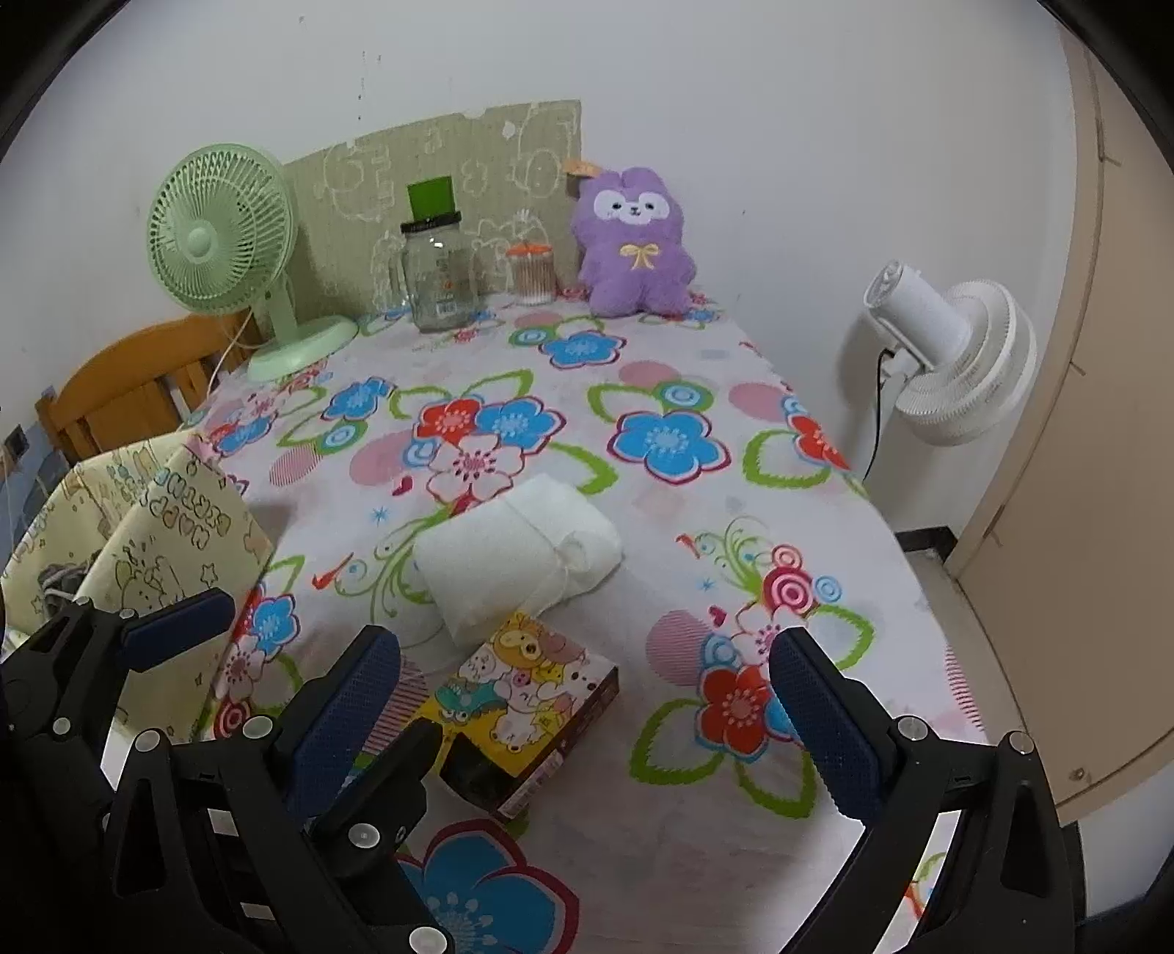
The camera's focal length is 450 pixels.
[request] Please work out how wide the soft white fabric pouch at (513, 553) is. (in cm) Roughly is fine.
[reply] 9 centimeters
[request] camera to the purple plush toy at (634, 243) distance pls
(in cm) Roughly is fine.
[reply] 45 centimeters
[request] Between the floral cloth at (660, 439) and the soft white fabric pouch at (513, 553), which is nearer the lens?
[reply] The soft white fabric pouch
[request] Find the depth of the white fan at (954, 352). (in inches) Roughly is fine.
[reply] 18 inches
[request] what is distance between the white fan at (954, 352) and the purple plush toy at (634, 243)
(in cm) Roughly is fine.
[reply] 47 centimeters
